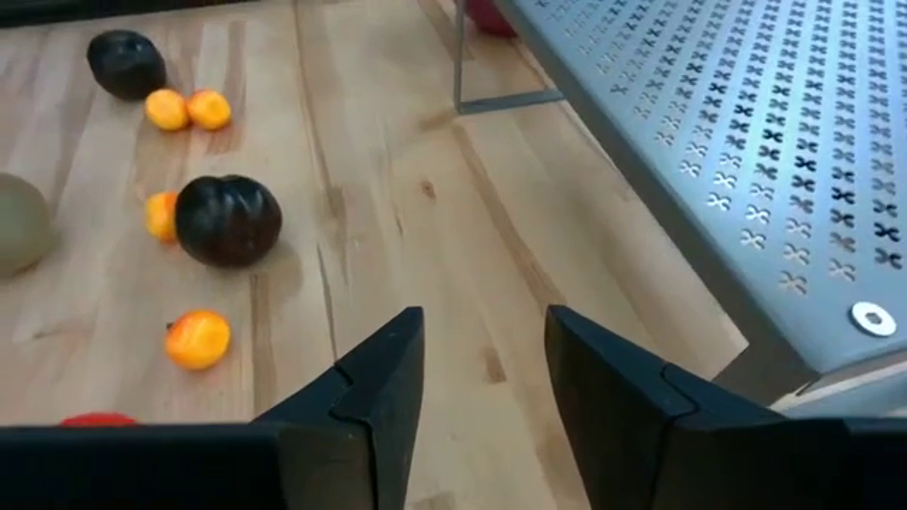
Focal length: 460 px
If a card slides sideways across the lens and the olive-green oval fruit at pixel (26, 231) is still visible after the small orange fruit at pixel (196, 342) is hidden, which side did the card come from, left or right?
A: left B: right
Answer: B
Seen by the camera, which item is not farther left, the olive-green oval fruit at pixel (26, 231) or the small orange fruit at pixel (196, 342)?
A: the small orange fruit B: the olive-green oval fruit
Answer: A
